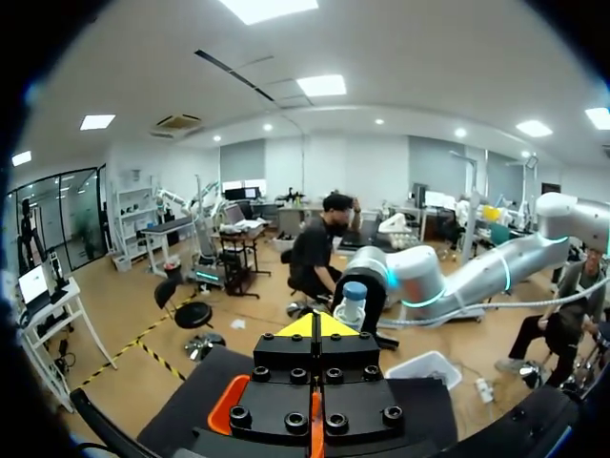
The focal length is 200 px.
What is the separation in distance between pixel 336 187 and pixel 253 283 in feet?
10.712

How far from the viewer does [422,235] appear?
13.874 ft

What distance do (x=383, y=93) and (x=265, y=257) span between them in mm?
3256

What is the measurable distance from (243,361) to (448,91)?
3.265 meters

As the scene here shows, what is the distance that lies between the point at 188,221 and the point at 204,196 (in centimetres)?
49.8

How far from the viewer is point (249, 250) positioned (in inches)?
130.95

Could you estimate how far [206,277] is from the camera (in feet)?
7.332

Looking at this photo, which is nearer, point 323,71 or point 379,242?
point 379,242

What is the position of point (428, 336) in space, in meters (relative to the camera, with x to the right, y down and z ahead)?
(1.013, 0.871, 1.449)

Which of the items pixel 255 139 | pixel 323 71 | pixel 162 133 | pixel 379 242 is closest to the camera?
pixel 379 242

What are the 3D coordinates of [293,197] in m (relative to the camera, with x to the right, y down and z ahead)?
(-0.450, -0.844, 4.132)

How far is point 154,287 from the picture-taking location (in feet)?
7.004

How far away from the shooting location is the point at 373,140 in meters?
4.397

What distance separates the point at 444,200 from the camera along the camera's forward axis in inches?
165.48

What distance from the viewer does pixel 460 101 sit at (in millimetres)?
1841

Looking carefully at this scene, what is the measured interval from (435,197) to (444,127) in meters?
1.763

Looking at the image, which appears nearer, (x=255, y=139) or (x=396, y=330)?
(x=396, y=330)

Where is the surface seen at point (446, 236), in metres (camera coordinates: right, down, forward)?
(2.391, -0.046, 3.123)

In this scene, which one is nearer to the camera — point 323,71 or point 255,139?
point 323,71

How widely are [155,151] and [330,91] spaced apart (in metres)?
3.998

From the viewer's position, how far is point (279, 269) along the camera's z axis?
2.913m

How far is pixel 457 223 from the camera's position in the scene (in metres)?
2.981

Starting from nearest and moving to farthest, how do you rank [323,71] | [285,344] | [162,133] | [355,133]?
[285,344], [323,71], [162,133], [355,133]
